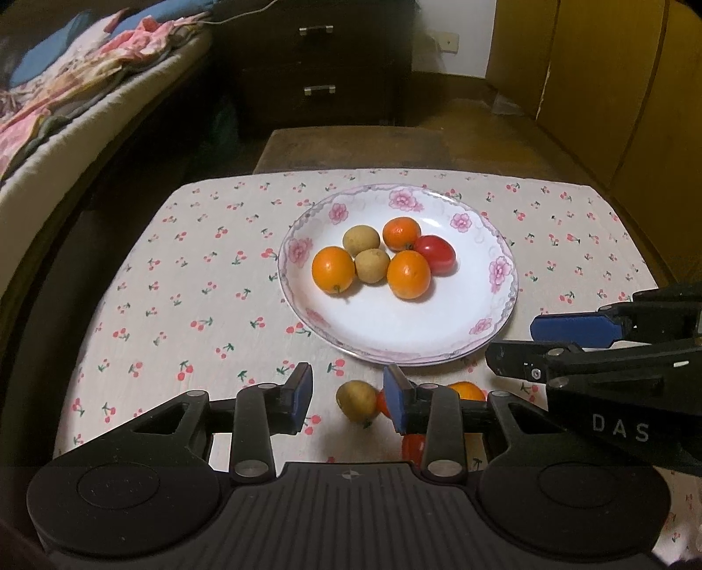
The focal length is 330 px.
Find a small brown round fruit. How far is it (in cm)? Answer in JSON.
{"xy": [371, 262], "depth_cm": 25.1}
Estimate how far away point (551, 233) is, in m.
0.311
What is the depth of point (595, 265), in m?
0.283
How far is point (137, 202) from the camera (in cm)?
40.4
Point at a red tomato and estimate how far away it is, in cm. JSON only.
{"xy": [435, 248], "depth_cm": 25.7}
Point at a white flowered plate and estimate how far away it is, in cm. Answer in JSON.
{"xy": [466, 305], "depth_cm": 25.1}
